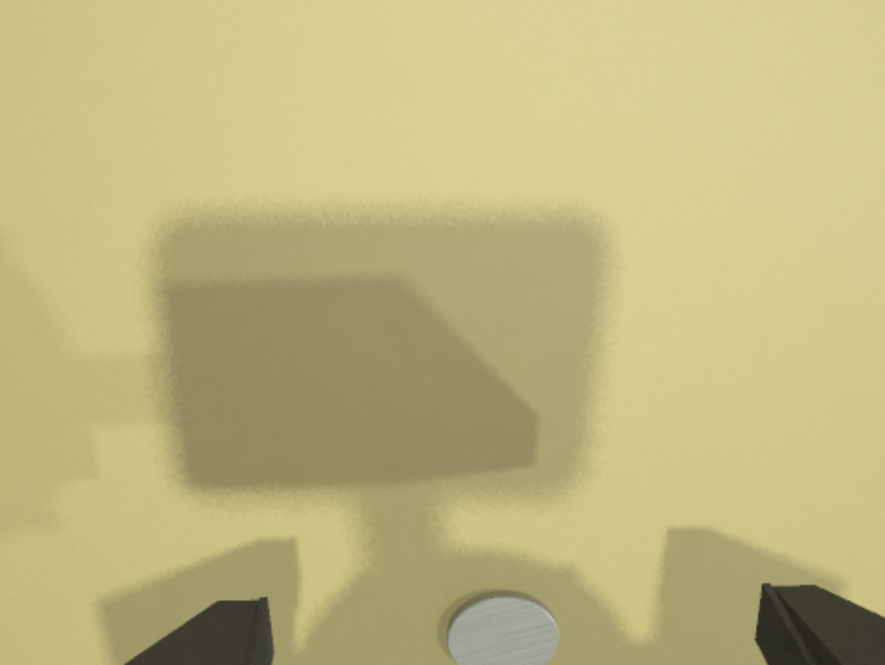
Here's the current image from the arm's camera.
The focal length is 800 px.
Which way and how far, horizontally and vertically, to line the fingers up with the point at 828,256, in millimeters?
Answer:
right by 48 millimetres, up by 39 millimetres
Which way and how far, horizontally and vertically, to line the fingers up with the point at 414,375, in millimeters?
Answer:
left by 13 millimetres, up by 19 millimetres
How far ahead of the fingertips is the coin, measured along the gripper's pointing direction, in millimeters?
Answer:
31 millimetres
